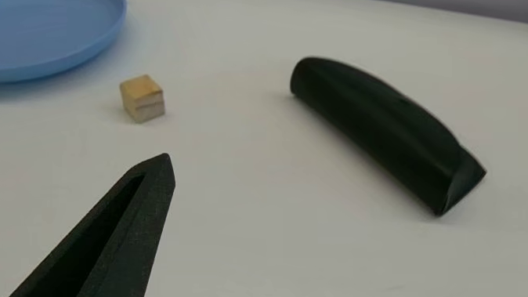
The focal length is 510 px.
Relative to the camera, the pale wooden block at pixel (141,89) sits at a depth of 16in.
